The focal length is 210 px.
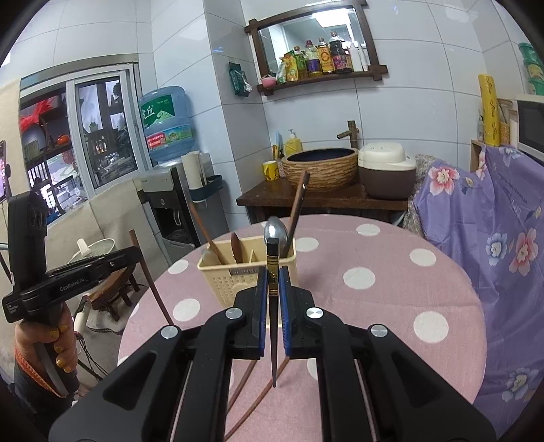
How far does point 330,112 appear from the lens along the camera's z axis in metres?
1.05

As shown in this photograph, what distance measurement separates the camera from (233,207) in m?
1.16

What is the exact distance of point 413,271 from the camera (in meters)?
0.37

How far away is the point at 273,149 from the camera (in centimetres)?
126.5

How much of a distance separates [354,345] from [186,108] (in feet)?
3.87

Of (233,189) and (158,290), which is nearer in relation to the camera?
(158,290)

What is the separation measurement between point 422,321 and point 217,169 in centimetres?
109.9

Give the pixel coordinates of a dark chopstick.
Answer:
[273, 340]

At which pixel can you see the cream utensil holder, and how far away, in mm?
(221, 278), 287 mm

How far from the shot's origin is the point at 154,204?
3.393 feet

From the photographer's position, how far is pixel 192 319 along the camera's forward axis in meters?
0.38

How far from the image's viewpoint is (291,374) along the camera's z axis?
0.25 metres

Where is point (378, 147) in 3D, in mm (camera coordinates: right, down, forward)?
(402, -273, 687)

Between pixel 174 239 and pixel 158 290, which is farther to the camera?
pixel 174 239

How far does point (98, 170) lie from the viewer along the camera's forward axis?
824 mm

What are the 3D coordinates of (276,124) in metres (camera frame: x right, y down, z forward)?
(0.025, -0.597, 1.229)

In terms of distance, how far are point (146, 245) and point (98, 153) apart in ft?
2.05

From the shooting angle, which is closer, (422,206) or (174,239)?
(422,206)

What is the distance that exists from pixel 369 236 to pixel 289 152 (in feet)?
2.69
